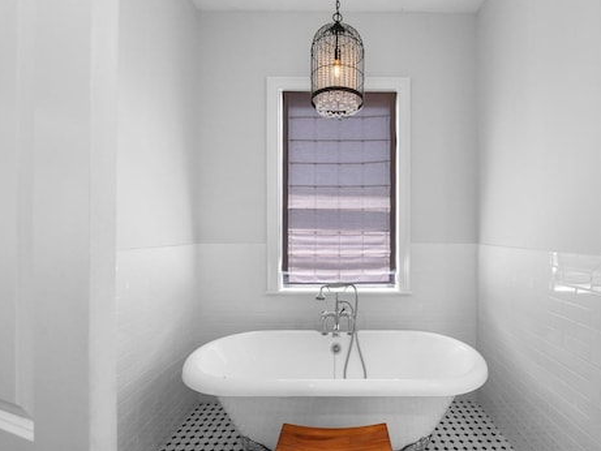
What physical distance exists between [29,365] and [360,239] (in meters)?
2.34

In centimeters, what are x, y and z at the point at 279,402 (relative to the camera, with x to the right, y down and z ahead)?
(-9, 82, 167)

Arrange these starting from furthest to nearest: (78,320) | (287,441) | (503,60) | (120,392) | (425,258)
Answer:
(425,258), (503,60), (120,392), (287,441), (78,320)

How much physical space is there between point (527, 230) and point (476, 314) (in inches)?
35.2

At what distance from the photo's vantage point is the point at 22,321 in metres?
0.54

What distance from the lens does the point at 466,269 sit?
250 cm

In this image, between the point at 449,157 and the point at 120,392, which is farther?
the point at 449,157

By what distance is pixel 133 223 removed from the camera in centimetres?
188

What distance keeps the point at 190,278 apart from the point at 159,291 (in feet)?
1.36

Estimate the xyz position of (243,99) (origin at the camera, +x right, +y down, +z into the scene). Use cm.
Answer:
(-39, -89, 271)

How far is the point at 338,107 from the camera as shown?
1.91 m

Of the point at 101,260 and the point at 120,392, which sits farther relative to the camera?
the point at 120,392

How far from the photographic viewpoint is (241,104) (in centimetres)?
270

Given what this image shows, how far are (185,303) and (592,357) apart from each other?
2195 mm

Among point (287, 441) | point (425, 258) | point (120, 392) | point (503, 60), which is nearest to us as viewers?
point (287, 441)

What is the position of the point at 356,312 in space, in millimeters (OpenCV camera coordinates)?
(401, 611, 2493)

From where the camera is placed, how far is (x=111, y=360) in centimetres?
56

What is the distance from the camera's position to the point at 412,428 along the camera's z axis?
1.64 metres

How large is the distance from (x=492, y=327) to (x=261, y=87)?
7.50 ft

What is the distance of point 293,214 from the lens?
2762 mm

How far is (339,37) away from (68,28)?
1.71 metres

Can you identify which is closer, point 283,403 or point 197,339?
point 283,403

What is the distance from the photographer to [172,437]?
2.20m
